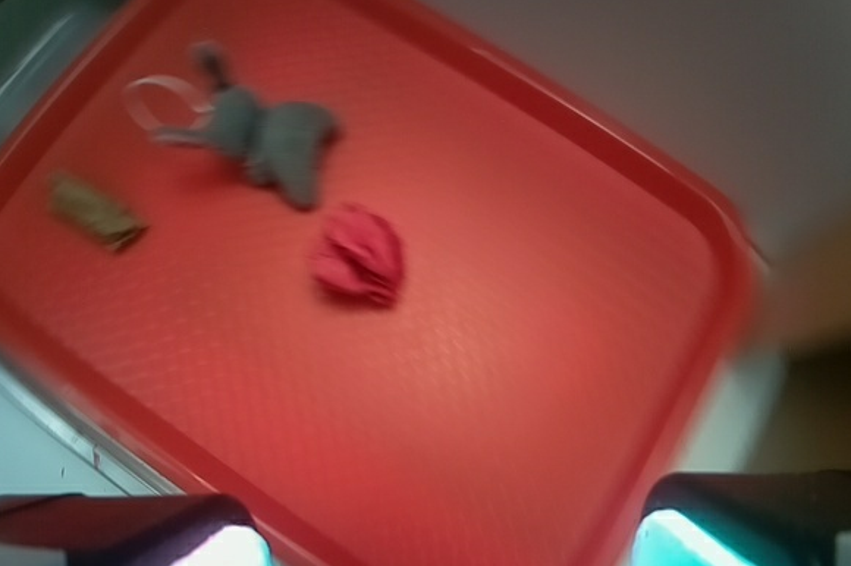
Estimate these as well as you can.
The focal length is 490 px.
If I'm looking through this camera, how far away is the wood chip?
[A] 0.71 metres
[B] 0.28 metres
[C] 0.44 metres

B

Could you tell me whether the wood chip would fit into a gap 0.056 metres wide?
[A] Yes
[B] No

A

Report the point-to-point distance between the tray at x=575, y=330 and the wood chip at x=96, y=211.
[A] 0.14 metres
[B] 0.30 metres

B

